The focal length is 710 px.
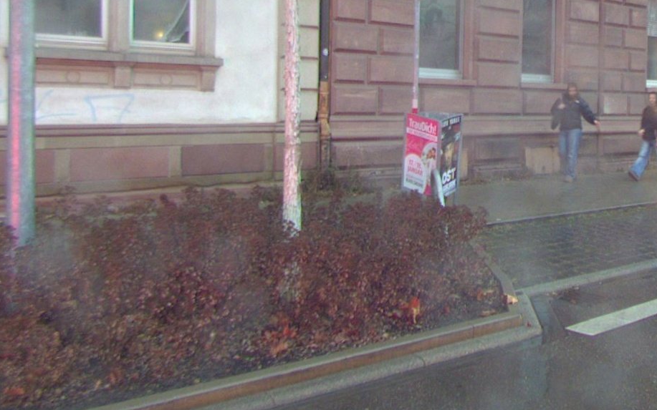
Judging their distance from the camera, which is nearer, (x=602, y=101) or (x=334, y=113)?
(x=334, y=113)

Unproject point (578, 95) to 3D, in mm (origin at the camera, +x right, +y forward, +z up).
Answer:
(4250, 11569, 1760)

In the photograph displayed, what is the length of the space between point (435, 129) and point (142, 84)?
3664 millimetres

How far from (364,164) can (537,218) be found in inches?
111

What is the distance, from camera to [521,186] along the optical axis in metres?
10.9

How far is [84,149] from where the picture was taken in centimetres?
875

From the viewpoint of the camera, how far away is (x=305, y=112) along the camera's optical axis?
9994 millimetres

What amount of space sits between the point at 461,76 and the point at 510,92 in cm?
98

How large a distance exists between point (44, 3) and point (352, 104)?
4.03m

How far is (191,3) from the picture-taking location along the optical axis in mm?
9280

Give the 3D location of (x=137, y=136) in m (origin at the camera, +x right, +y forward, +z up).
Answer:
(-2.24, 9.02, 0.81)

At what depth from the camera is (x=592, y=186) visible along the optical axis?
1094cm

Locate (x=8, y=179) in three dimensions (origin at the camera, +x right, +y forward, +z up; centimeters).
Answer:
(-338, 843, 30)

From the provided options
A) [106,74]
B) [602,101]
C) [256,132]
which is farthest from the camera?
[602,101]

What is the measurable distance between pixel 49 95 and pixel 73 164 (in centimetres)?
79

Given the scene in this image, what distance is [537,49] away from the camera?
12306 millimetres

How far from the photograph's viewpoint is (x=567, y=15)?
490 inches

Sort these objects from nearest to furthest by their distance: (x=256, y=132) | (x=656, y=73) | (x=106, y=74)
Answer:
(x=106, y=74)
(x=256, y=132)
(x=656, y=73)

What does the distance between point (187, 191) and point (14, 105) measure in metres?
2.09

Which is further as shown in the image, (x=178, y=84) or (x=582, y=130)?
(x=582, y=130)

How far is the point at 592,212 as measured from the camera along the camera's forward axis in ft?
30.1

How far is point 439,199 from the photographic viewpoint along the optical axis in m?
8.10

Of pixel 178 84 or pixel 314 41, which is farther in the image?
pixel 314 41
